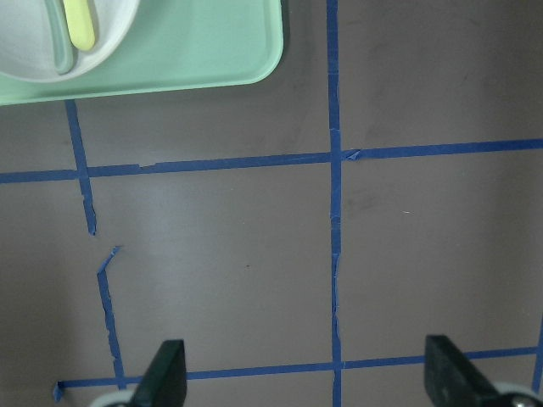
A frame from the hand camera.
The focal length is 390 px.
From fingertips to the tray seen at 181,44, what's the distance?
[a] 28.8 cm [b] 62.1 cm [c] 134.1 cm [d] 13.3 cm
[a] 28.8 cm
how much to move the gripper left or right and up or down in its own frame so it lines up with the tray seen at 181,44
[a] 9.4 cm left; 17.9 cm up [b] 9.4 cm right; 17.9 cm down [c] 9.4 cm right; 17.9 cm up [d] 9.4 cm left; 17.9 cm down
[a] 9.4 cm left; 17.9 cm up
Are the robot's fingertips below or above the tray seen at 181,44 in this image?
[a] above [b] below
[b] below
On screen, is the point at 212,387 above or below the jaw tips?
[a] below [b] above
[a] below
